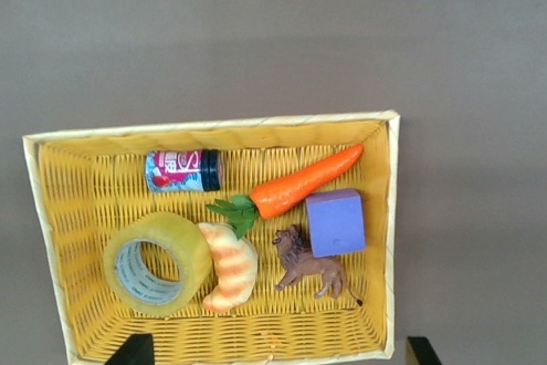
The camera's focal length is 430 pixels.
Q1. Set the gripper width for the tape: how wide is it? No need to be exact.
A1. 116 mm.

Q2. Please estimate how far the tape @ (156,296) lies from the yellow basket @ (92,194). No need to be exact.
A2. 146 mm.

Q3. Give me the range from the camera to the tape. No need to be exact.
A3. 495 mm.

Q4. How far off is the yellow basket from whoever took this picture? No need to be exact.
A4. 511 mm.

